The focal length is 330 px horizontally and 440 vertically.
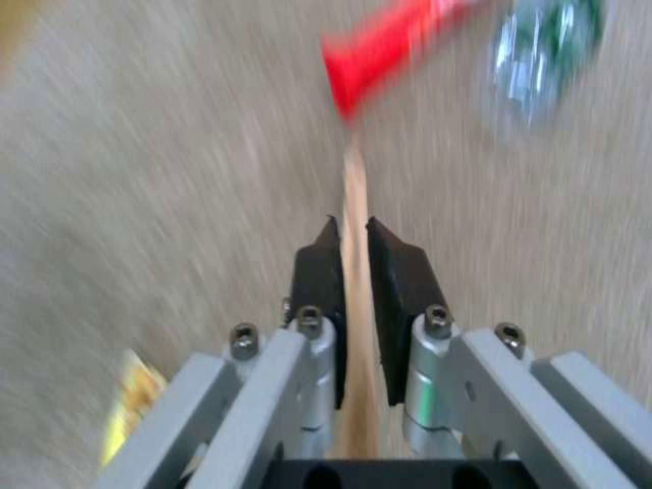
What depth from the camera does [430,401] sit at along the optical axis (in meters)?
0.085

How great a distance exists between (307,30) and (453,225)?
244 millimetres

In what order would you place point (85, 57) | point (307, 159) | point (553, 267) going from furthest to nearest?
point (85, 57)
point (307, 159)
point (553, 267)

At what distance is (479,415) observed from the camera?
69mm

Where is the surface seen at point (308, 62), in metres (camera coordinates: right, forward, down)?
(-0.021, 0.382, -0.159)

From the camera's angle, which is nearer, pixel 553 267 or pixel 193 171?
pixel 553 267

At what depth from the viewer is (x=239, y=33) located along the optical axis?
0.413 metres

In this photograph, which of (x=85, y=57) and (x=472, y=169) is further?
(x=85, y=57)

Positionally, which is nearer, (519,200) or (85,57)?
(519,200)

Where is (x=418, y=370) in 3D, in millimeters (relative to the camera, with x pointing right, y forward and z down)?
(24, 85, 24)

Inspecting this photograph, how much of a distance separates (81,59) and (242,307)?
37.4 cm

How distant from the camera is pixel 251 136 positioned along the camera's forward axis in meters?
0.376

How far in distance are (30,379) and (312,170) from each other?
1.148 feet

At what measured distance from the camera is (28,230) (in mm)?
405

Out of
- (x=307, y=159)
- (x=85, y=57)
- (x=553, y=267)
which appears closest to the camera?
(x=553, y=267)

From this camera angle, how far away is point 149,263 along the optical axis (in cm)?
36.6

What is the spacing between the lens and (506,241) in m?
0.295

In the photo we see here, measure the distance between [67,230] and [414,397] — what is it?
458mm

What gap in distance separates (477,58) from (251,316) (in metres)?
0.303

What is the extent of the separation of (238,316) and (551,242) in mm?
294

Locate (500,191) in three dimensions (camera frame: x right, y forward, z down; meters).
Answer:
(0.162, 0.305, -0.038)

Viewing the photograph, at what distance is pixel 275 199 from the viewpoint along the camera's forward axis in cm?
35.3

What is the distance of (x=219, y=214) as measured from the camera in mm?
362
